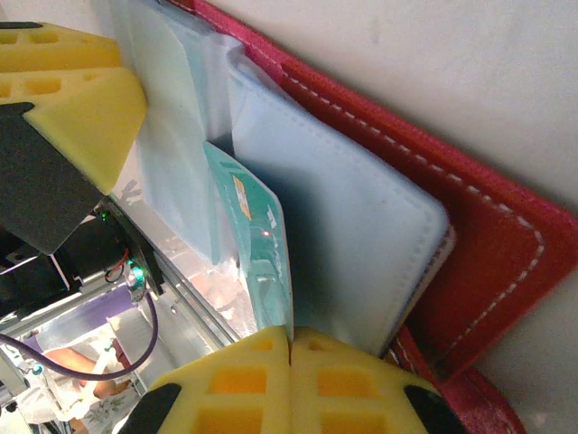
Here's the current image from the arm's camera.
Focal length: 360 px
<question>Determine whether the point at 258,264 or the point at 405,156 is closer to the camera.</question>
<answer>the point at 405,156</answer>
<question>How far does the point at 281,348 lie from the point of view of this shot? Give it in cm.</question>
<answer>7.7 cm</answer>
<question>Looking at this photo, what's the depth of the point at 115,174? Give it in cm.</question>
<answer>12.4 cm</answer>
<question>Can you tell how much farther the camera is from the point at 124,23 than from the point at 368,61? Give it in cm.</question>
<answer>5.7 cm</answer>
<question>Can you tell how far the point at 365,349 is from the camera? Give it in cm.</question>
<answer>8.1 cm</answer>
